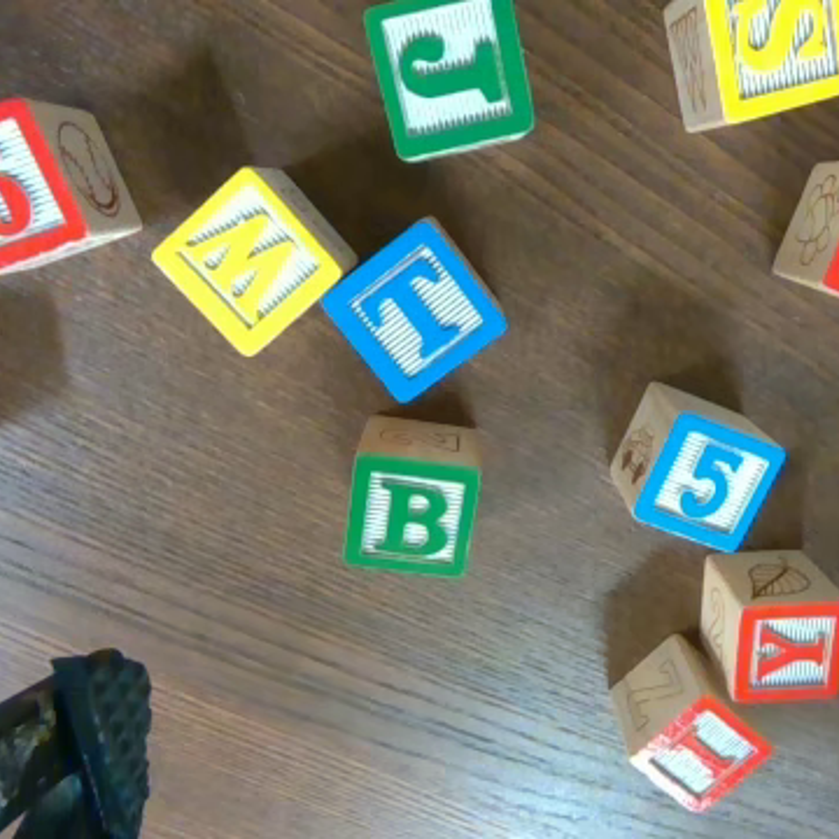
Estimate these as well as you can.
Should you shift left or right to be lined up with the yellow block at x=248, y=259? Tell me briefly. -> Left, no doubt.
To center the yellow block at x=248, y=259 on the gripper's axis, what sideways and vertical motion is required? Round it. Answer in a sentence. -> The alignment correction needed for the yellow block at x=248, y=259 in the gripper frame is 0.06 meters to the left and 0.03 meters up.
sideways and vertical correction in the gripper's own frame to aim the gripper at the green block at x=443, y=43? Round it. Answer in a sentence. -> Aligning the claw with the green block at x=443, y=43 in the gripper's own frame takes 0.01 meters to the left and 0.07 meters up.
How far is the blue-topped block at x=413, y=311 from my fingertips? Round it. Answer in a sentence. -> The fingertips are 0.10 meters from the blue-topped block at x=413, y=311.
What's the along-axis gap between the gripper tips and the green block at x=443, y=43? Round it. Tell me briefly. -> Approximately 0.10 meters.
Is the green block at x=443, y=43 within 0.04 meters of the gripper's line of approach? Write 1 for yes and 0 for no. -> 0
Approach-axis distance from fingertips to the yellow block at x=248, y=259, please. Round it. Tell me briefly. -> 0.09 meters more.
